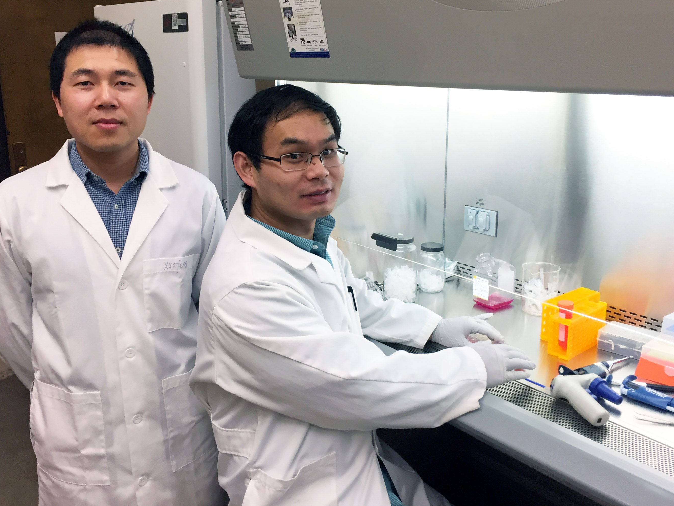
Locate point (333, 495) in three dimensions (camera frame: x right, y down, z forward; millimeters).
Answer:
(-7, 442, 1137)

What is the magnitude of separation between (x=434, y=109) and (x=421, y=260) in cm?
47

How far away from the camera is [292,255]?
1.19 metres

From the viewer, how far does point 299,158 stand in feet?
3.96

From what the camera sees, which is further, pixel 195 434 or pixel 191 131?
pixel 191 131

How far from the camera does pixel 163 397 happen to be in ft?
4.74

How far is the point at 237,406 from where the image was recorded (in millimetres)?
1176

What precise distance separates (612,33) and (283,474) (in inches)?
37.1

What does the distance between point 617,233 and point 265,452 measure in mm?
1025

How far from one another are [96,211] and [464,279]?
42.3 inches

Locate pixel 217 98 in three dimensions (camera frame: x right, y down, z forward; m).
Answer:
(-0.41, -0.53, 2.10)

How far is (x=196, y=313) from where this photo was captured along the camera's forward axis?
154cm

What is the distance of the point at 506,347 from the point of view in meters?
1.31

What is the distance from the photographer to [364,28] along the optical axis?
4.50ft

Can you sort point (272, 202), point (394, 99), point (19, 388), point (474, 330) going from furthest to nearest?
1. point (19, 388)
2. point (394, 99)
3. point (474, 330)
4. point (272, 202)

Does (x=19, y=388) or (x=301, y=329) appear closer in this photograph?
(x=301, y=329)

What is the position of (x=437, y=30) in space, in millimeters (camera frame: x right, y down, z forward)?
(204, -451, 1236)

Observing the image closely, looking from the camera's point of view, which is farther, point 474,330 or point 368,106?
point 368,106

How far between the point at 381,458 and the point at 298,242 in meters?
0.51

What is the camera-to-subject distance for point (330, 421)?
44.0 inches

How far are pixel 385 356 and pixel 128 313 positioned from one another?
24.2 inches

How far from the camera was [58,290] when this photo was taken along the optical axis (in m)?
1.38

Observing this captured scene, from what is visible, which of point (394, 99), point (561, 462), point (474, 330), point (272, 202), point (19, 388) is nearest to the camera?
point (561, 462)
